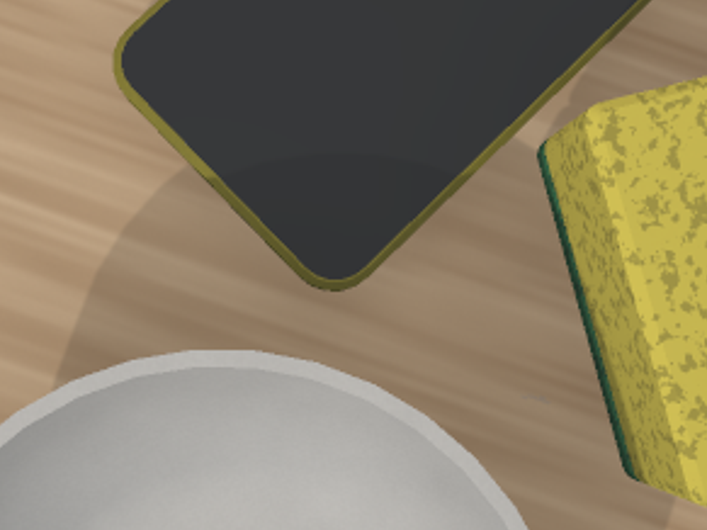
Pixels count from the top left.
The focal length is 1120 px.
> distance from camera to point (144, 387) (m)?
0.203 metres, roughly.
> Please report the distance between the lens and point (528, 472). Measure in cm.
Looks like 23.4 centimetres.
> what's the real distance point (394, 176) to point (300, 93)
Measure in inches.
It comes to 1.0 inches.
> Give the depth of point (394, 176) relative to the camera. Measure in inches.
9.0 inches or so.
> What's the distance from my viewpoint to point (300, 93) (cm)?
Roughly 22.7 centimetres.
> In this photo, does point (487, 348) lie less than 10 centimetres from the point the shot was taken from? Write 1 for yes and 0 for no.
0
